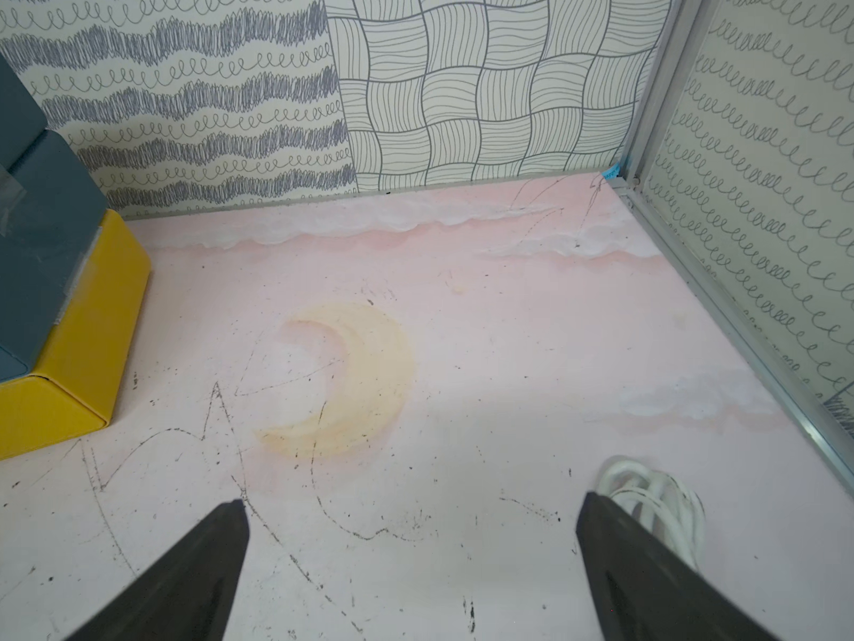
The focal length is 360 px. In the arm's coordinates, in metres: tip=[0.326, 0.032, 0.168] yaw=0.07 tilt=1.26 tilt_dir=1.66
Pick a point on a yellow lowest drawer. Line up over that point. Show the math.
Yellow lowest drawer: at (20, 415)
Going straight down, the gripper lands at: (425, 617)
Offset right in the image ~ -0.287 m
Offset up in the image ~ 0.100 m
Image right, in the arm's axes = (cos(yaw), sin(yaw)) = (cos(0.07), sin(0.07)) = (0.998, 0.070)
Image up, in the arm's axes = (-sin(yaw), cos(yaw)) = (-0.070, 0.998)
Move = offset right * image right + offset up * image up = -0.287 * (0.998, 0.070) + 0.100 * (-0.070, 0.998) = (-0.293, 0.080) m
Target = tip + move = (0.326, 0.032) + (-0.293, 0.080) = (0.033, 0.112) m
Distance to move = sqrt((-0.293)**2 + 0.080**2) = 0.304 m
Lined up before moving (within 0.02 m)? 0.304 >= 0.02, so no
